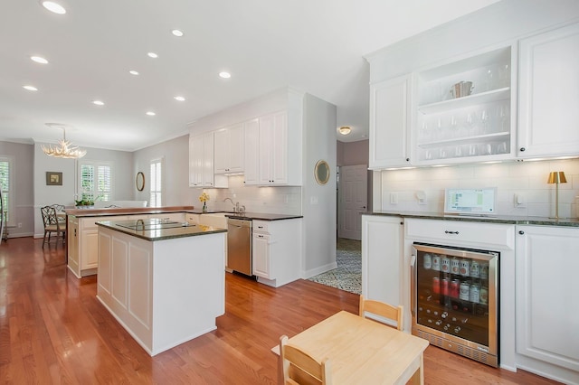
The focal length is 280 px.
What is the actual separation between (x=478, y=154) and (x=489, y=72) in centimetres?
78

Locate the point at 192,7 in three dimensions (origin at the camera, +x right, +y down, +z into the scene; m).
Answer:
(-0.82, -1.56, 2.34)

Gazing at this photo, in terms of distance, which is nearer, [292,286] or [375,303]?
[375,303]

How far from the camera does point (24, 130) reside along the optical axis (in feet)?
22.4

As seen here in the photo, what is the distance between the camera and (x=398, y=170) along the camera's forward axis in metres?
3.10

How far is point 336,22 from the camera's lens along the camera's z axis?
2.54 m

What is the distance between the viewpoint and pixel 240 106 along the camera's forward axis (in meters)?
4.87

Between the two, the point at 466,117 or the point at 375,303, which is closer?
the point at 375,303

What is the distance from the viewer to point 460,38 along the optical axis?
8.26 feet

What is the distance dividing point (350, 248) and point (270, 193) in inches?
108

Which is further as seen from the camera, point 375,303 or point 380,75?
point 380,75

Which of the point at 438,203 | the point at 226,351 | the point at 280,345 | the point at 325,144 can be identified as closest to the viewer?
the point at 280,345

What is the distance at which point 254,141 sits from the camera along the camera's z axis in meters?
4.55

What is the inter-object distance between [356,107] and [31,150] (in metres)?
9.42

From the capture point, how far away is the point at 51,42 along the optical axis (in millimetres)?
2871

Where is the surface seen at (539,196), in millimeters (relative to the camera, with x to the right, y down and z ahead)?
(2087, 34, 2322)

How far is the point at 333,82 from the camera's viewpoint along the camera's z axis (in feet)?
12.8

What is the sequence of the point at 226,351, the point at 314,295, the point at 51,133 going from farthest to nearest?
the point at 51,133 > the point at 314,295 > the point at 226,351

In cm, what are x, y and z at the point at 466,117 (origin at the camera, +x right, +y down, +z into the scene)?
(171, -73, 270)

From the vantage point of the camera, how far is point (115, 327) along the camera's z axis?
8.71 feet

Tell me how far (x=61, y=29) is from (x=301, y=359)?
3.49 metres

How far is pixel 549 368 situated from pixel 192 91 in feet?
16.2

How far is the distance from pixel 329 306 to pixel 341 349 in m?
2.15
